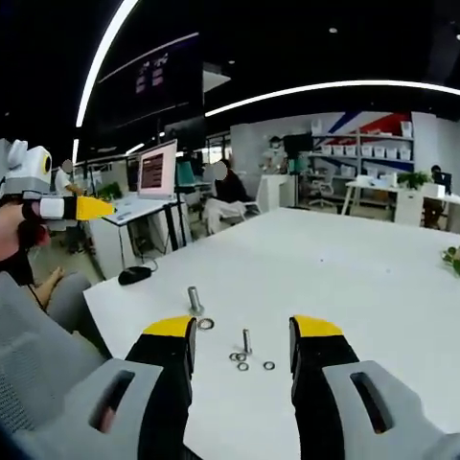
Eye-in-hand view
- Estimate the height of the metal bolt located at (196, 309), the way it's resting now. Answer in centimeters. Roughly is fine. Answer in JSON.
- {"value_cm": 6}
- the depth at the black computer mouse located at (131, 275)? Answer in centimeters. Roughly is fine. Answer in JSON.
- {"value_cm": 55}
